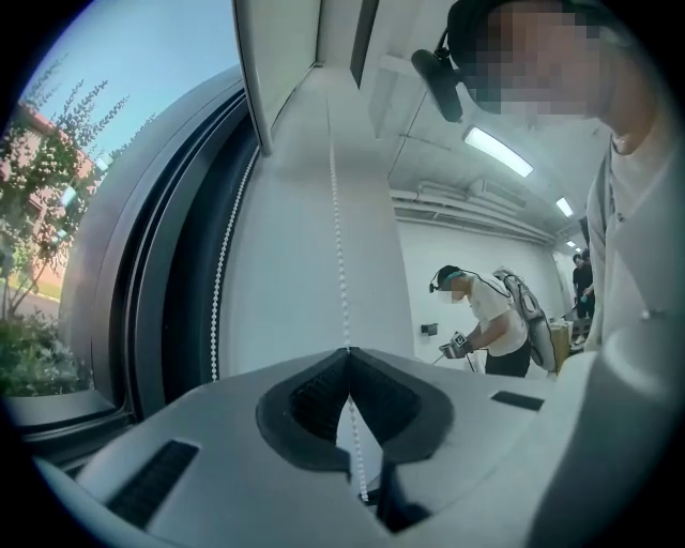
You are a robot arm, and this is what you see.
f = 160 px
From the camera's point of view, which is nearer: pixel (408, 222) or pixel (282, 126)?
Pixel (282, 126).

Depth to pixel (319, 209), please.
About 0.22 m.

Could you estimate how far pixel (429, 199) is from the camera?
About 1.71 m.

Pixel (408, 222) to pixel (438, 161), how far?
About 0.88 m.

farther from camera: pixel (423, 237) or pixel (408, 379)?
Pixel (423, 237).

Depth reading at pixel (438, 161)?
About 1.53 m.

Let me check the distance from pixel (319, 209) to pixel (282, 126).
About 0.26 m.

